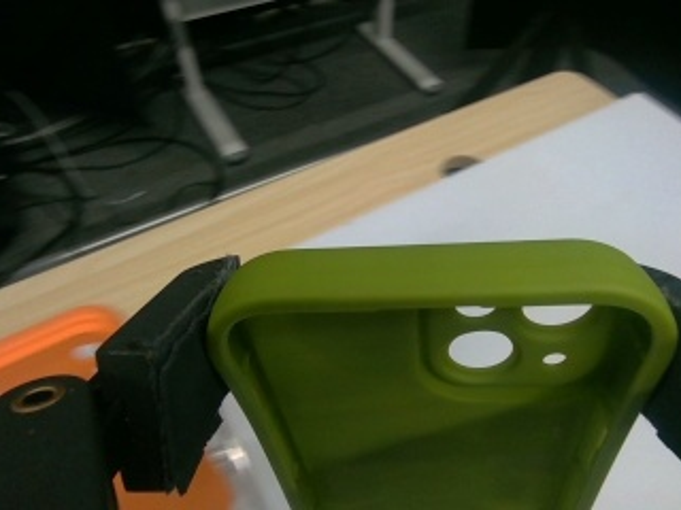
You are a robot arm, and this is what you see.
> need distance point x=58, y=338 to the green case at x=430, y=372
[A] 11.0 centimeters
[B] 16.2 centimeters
B
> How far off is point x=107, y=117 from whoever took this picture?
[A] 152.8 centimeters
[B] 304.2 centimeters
A
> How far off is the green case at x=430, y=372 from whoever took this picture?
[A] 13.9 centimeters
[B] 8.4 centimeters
B
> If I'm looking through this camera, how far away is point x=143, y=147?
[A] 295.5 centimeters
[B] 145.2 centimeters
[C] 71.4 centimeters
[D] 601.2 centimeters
B
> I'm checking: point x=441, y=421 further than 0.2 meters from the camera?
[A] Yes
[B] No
B
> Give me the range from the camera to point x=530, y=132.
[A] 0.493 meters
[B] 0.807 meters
A
